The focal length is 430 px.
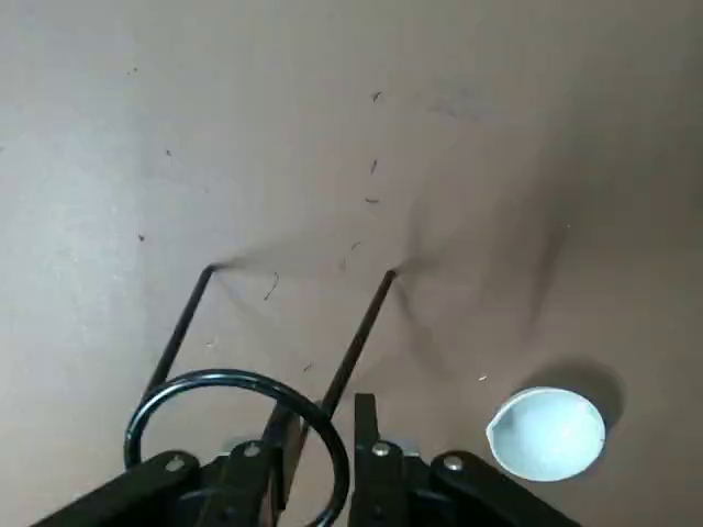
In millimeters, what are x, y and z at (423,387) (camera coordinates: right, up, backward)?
(46, -79, -275)

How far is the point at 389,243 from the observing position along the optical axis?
0.25 metres

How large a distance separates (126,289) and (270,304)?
0.311 ft

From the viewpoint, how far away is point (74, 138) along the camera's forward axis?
0.801 feet

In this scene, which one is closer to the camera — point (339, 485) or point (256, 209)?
point (339, 485)

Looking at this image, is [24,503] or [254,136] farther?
[24,503]

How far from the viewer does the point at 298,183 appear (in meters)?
0.24

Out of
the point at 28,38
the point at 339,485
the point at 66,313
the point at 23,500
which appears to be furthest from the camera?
the point at 23,500

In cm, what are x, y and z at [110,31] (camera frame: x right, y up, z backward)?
(-12.9, 12.4, -22.4)

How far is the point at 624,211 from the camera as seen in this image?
22.8 cm

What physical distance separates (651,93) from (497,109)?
2.95 inches

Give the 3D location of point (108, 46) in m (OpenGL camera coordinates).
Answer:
(-0.131, 0.117, -0.226)

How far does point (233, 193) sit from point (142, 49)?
0.09m

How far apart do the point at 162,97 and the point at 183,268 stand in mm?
100

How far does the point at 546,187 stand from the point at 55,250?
29.8 centimetres

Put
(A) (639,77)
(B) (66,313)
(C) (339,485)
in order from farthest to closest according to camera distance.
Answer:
(B) (66,313) → (A) (639,77) → (C) (339,485)

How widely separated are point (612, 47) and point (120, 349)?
0.34 m

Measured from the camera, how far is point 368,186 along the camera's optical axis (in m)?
0.24

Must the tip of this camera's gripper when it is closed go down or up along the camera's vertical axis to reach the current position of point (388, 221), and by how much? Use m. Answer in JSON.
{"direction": "up", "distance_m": 0.080}

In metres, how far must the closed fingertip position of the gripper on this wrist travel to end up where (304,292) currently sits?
0.11

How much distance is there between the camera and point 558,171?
22.5 cm

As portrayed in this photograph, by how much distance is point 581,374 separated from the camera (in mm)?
262

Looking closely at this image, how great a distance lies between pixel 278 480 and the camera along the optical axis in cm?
11.2

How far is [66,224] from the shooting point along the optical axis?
26.2 centimetres

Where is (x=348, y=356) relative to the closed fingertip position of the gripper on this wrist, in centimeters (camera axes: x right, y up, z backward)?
(0.6, -0.3, -11.5)

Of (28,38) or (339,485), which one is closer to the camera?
(339,485)

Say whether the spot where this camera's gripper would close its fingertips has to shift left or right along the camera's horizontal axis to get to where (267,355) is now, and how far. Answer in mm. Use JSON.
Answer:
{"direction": "left", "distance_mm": 47}
